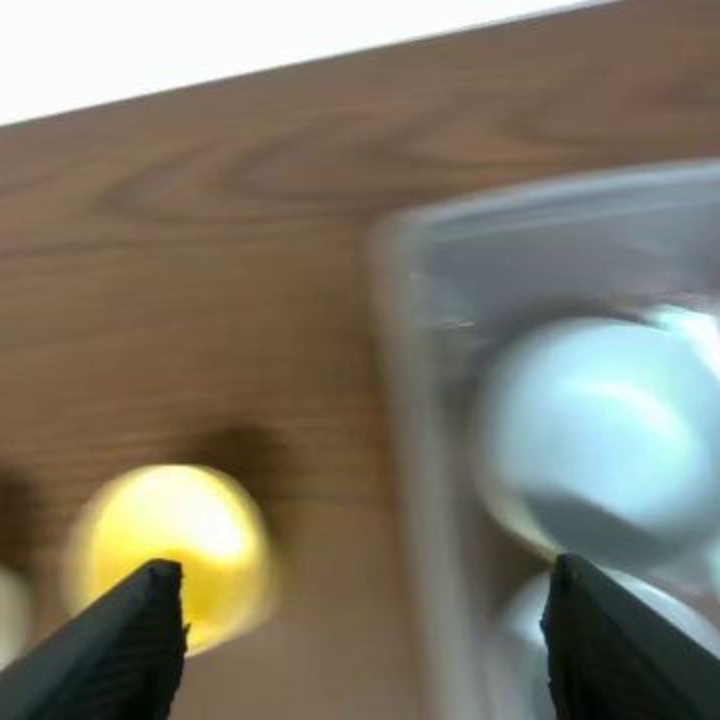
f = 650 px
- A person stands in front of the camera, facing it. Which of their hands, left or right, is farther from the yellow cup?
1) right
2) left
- 2) left
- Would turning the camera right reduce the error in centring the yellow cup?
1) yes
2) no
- 2) no
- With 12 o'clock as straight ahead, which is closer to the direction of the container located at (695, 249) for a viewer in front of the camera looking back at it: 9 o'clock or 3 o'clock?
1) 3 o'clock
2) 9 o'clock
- 2) 9 o'clock
